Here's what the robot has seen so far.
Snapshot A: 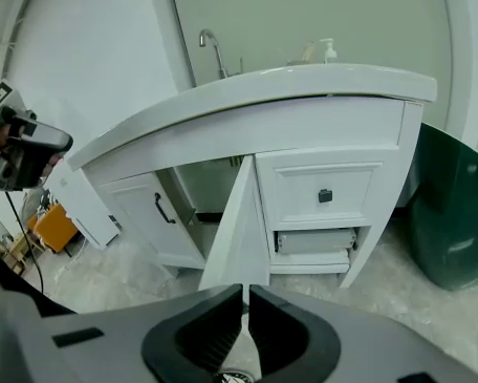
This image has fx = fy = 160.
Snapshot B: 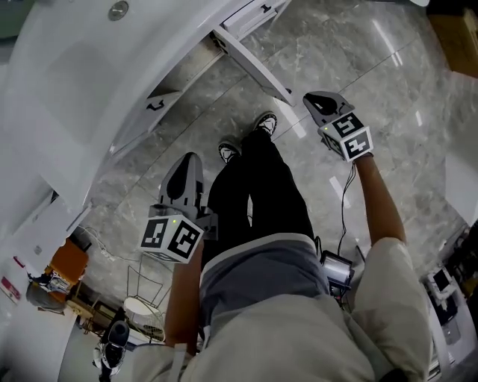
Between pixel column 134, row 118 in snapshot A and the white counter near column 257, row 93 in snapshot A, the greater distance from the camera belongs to pixel column 134, row 118 in snapshot A.
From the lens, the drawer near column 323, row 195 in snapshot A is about 12 inches away.
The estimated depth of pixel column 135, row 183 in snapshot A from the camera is 18 inches.
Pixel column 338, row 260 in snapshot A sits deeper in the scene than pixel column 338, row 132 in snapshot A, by 9 inches.
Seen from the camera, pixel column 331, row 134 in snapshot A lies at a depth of 10 inches.
